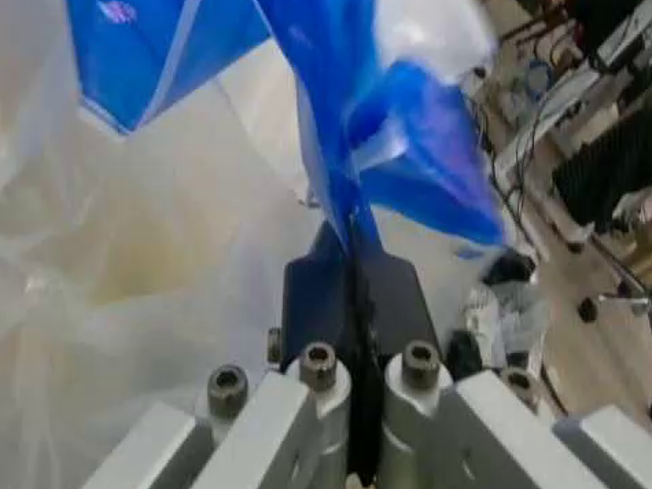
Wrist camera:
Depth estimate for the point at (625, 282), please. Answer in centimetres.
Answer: I'd say 219.5 cm.
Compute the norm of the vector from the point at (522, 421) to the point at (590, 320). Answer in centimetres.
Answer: I get 216.7 cm.
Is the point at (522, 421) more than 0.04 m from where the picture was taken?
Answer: Yes.
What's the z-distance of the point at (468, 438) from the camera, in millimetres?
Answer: Looks like 73 mm.
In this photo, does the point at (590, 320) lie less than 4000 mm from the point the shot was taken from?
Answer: Yes.
